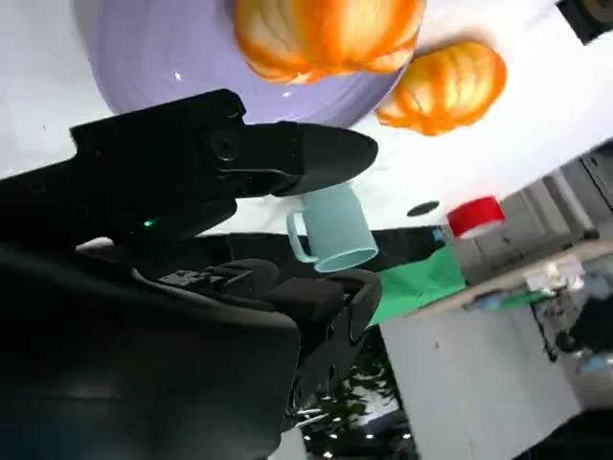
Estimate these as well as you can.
Between the spot at pixel <287, 43> and the mug @ <330, 230>, the nearer to the camera turns out to be the spot at pixel <287, 43>.
Between the plate @ <163, 66> and the spot at pixel <122, 21>, the nearer to the camera turns out to be the spot at pixel <122, 21>.
Between the spot at pixel <199, 13> and the spot at pixel <520, 252>, the nearer to the camera turns out to be the spot at pixel <199, 13>.
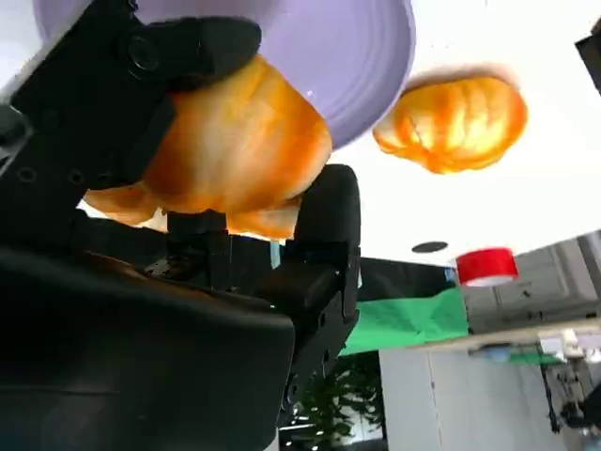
Between the spot at pixel <456, 210> and the spot at pixel <550, 15>, the nearer to the camera turns out to be the spot at pixel <550, 15>.
Between the spot at pixel <411, 292> and the spot at pixel <442, 31>, the nearer to the camera turns out to be the spot at pixel <442, 31>.
Between the spot at pixel <505, 290> and the spot at pixel <530, 102>, the nearer to the camera turns out to be the spot at pixel <530, 102>.
